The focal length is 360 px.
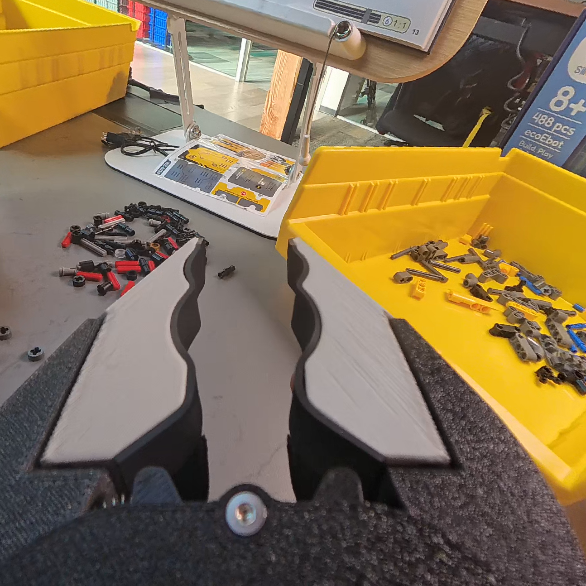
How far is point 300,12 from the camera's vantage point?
249 millimetres

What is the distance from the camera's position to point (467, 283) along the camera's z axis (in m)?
0.350

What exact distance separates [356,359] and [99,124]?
0.478 m

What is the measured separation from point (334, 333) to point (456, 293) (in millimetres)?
265

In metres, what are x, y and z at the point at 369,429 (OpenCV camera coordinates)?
(0.014, 0.025, 0.071)

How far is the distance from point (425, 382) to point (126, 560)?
0.062 metres

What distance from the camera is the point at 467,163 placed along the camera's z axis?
1.184ft

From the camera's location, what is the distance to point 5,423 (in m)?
0.063

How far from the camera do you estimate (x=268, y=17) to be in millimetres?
255

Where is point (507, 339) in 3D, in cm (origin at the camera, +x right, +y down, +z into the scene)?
(16.6, 3.5, 31.2)

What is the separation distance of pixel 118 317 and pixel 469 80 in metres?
2.319

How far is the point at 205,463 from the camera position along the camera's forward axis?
0.556 ft

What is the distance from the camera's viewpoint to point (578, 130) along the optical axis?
0.376m

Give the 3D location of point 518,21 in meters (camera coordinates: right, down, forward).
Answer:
(0.751, -0.924, 1.299)

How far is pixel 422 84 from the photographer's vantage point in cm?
212.7

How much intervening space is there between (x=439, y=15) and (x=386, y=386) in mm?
270

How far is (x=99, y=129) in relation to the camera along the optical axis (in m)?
0.410

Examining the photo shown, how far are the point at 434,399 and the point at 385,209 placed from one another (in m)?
0.266
